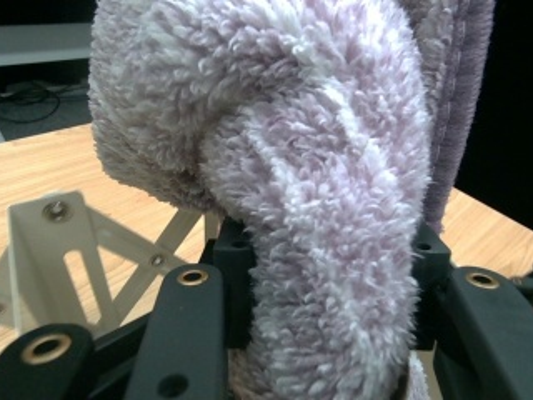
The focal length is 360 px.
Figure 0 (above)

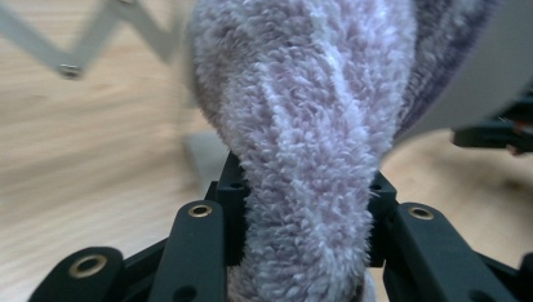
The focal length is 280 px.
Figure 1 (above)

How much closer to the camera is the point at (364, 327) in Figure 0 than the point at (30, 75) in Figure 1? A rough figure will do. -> 7 inches
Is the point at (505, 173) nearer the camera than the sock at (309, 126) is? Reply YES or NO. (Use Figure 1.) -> NO
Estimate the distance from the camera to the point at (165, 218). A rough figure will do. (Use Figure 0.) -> 14 inches
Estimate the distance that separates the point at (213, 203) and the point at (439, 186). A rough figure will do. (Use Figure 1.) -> 10 inches
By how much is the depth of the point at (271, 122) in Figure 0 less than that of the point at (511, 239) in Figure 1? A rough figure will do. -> 6 inches
